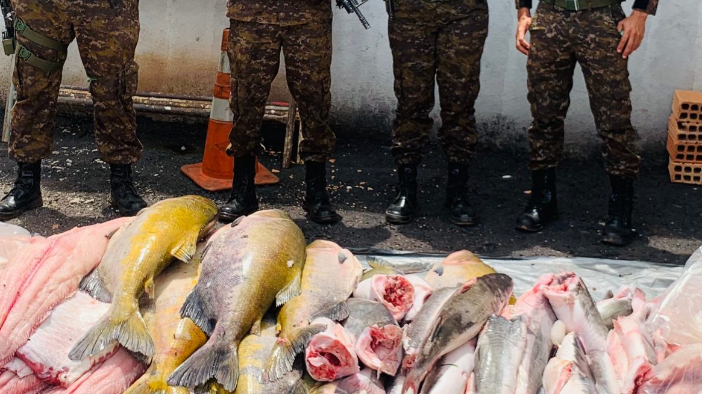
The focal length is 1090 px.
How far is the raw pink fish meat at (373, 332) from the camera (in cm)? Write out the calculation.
Edges: (371, 300), (372, 369)
Real span ≈ 24.0 cm
Span in the image = sqrt((372 - 371)^2 + (369 - 300)^2) = 69 px
Distance = focal length * real span / span in the image = 1090 * 24.0 / 69 = 379.1 cm
